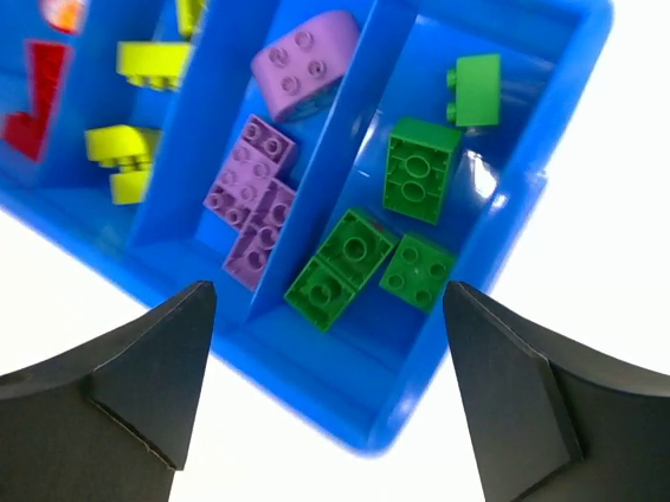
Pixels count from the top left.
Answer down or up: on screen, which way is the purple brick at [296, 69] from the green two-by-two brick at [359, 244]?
Up
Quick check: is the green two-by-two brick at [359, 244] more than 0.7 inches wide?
Yes
